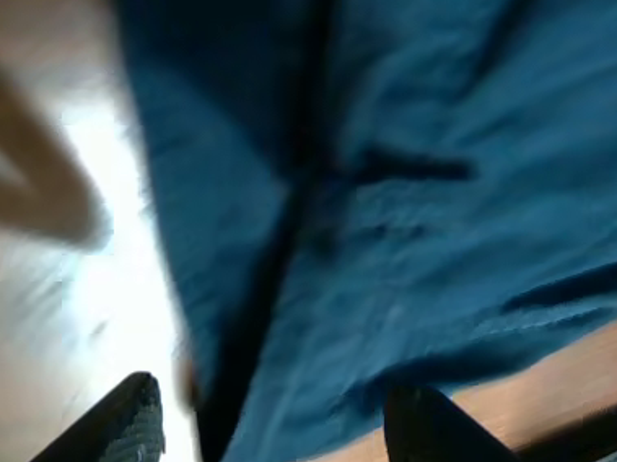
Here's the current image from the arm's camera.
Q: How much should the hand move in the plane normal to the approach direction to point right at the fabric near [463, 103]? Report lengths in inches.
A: 1.8 inches to the right, 1.6 inches up
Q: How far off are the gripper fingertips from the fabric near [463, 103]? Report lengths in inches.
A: ~3.2 inches
